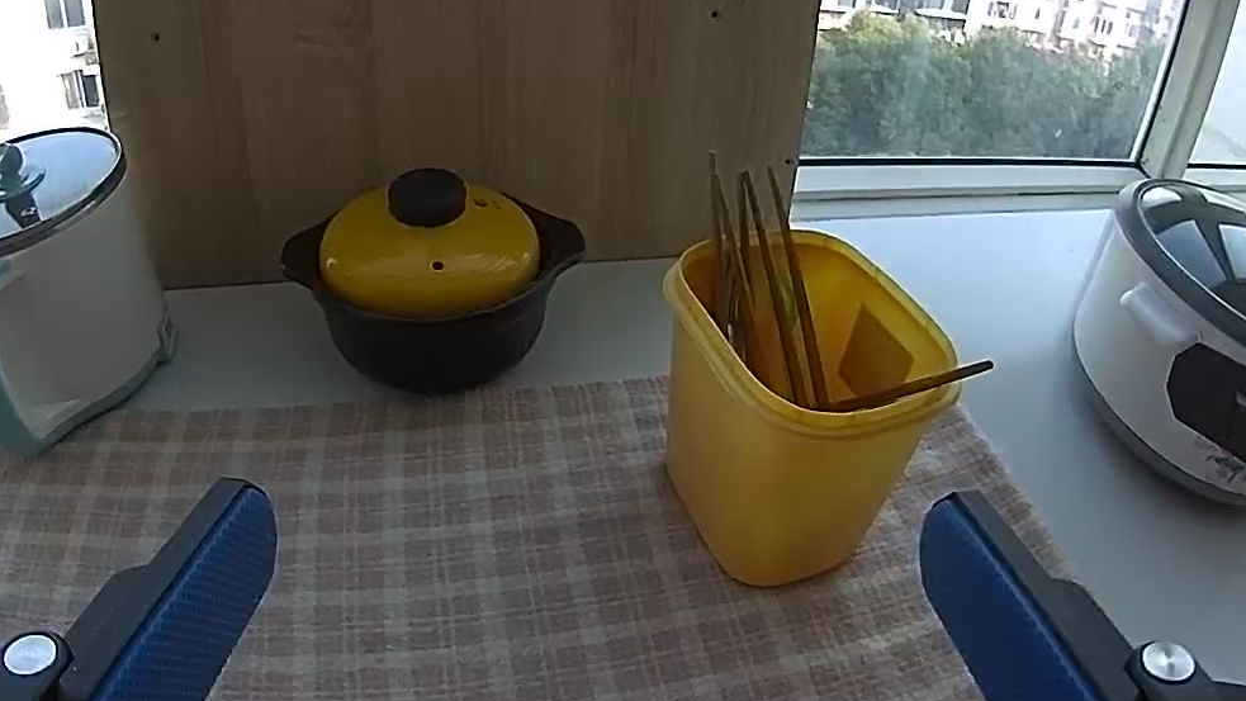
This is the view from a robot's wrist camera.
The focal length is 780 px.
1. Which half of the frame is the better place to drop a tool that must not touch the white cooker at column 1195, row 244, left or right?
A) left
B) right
A)
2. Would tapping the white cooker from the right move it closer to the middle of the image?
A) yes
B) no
A)
